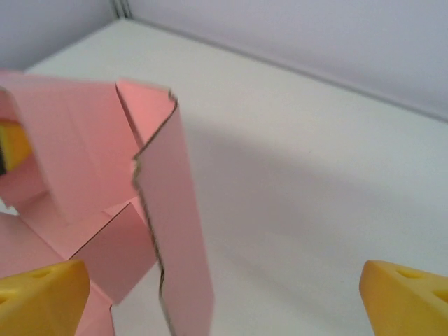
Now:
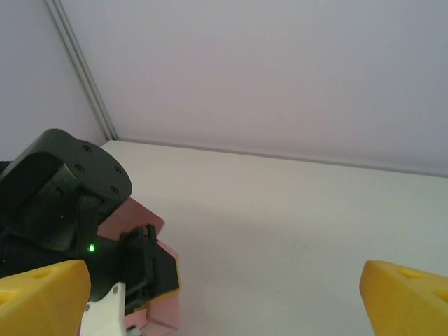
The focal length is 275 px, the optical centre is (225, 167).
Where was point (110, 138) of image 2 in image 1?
[121, 15]
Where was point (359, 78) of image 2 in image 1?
out of view
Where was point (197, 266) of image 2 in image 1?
[237, 224]
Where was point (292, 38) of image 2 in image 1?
out of view
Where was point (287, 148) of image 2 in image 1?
[360, 77]
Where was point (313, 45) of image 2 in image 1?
out of view
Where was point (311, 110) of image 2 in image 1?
[426, 29]
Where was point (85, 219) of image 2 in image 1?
moved
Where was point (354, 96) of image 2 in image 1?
out of view
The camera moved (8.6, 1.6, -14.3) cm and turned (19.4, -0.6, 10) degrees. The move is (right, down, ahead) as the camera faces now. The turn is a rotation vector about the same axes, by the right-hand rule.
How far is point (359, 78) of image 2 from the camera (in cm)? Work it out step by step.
Same point in image 1: out of view, so can't triangulate
Depth ≈ 51.0 cm
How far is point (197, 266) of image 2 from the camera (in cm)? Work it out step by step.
Same point in image 1: (237, 224)
Lens distortion: small
Without the rotation = (237, 224) rotated by (-19.4, 0.6, -10) degrees = (262, 329)
Shift in x = 262 − 197 = 65 px
Pixels from centre = 262 − 225 = 37 px
Depth = (focal length × move right − pixels from centre × move ahead) / shift = (275 × 8.6 − 37 × (-14.3)) / 65 = (2365 − (-529.1)) / 65 = 2894.1 / 65 = 44.5 cm
